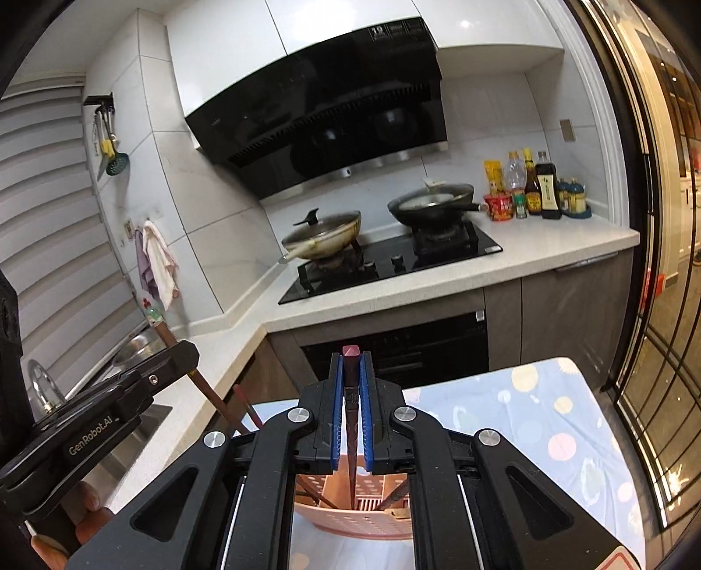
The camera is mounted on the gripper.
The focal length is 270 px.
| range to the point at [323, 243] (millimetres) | 913 |
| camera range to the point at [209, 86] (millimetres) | 664 |
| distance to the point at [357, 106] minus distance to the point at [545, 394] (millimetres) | 454 |
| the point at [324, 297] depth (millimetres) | 854 |
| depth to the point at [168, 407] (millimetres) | 540 |
